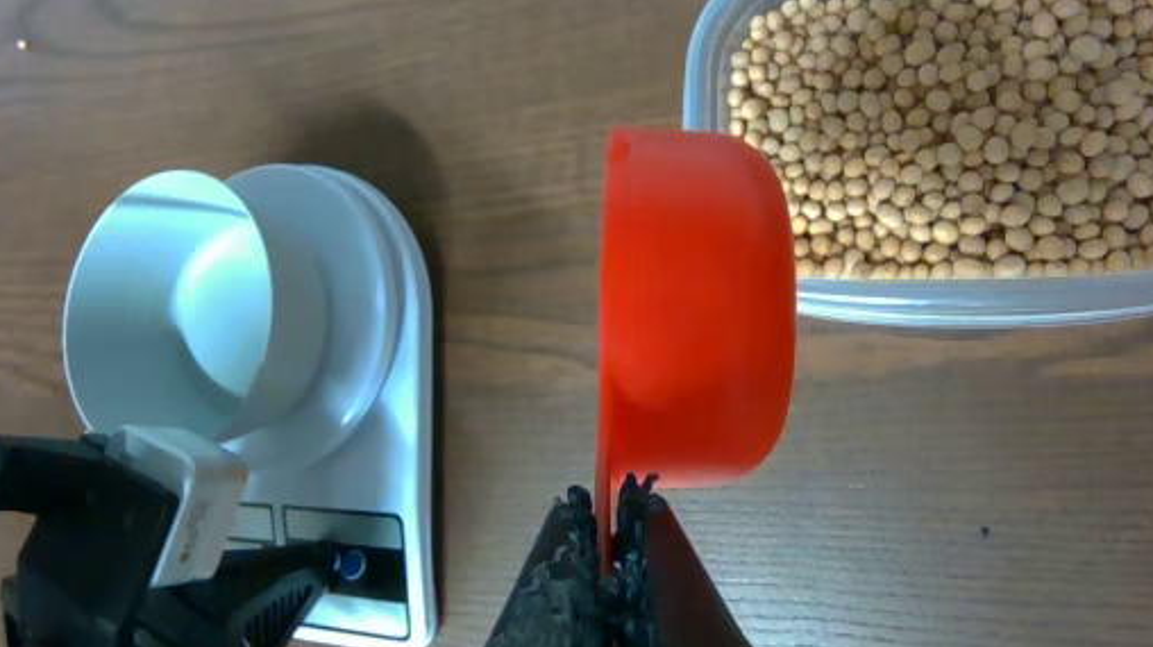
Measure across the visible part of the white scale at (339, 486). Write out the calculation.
Real size: about 21.4 cm
Edges: (327, 168), (332, 642)
Apparent size = sqrt((332 - 327)^2 + (642 - 168)^2) = 474 px
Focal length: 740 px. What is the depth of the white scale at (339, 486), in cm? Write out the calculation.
Depth = focal length * real size / apparent size = 740 * 21.4 / 474 = 33.4 cm
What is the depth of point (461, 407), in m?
0.333
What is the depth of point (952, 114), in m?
0.218
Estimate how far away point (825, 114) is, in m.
0.231
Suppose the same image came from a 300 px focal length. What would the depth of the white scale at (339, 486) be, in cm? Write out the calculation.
Depth = focal length * real size / apparent size = 300 * 21.4 / 474 = 13.5 cm
